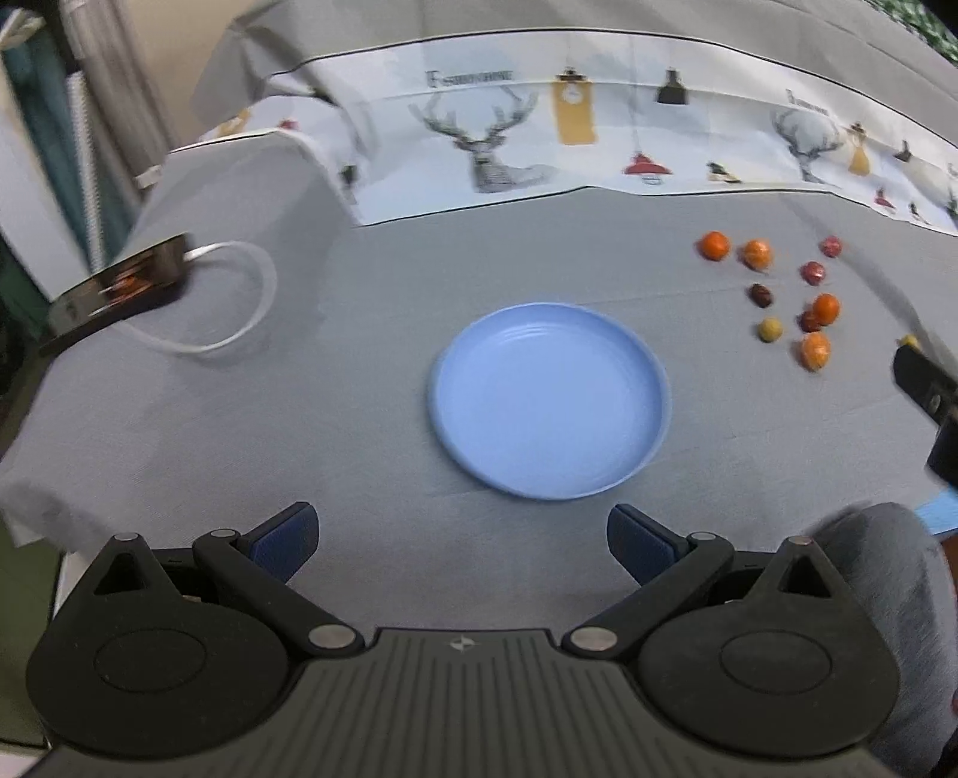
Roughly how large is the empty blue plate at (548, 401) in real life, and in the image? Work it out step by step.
True size ≈ 20.1 cm
Edge pixels: (427, 401), (668, 401)
Apparent size = 668 - 427 = 241 px
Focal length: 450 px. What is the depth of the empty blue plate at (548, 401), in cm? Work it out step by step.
Distance from the camera = focal length * true size / apparent size = 450 * 20.1 / 241 = 37.5 cm
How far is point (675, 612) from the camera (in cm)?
6.6
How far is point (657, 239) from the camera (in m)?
0.500
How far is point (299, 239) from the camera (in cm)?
41.4
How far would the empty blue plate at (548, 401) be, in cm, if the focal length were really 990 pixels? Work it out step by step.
Distance from the camera = focal length * true size / apparent size = 990 * 20.1 / 241 = 82.6 cm
